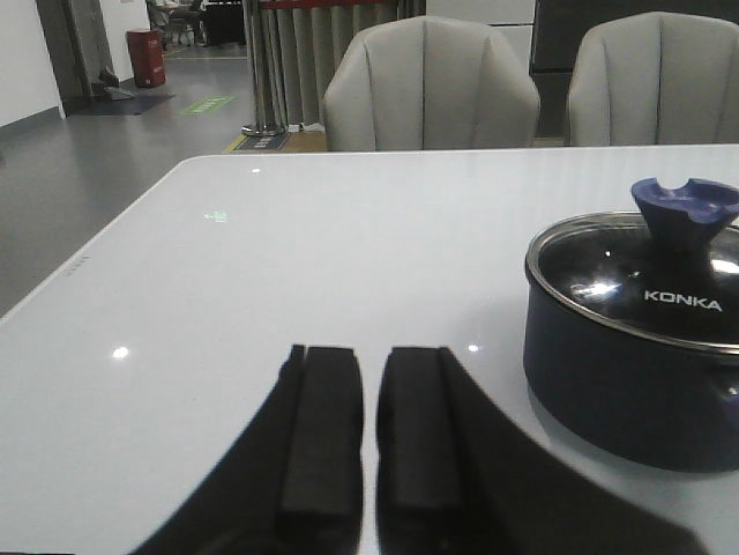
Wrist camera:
point (x=637, y=103) distance from lens: 1333 mm
point (x=666, y=35) vs point (x=151, y=445) nearer: point (x=151, y=445)
point (x=676, y=420) distance to camera: 300 mm
proximity winner point (x=596, y=402) vs point (x=621, y=98): point (x=596, y=402)
